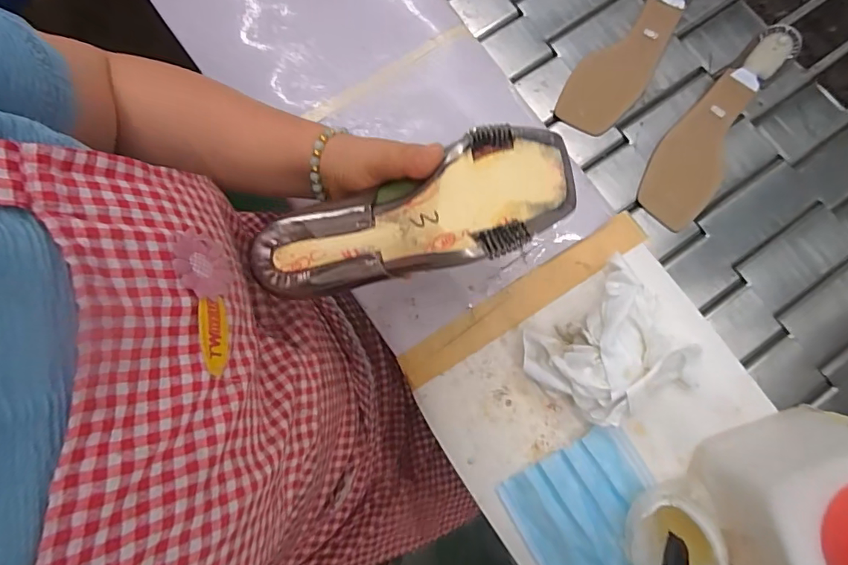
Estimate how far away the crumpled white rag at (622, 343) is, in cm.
39.4
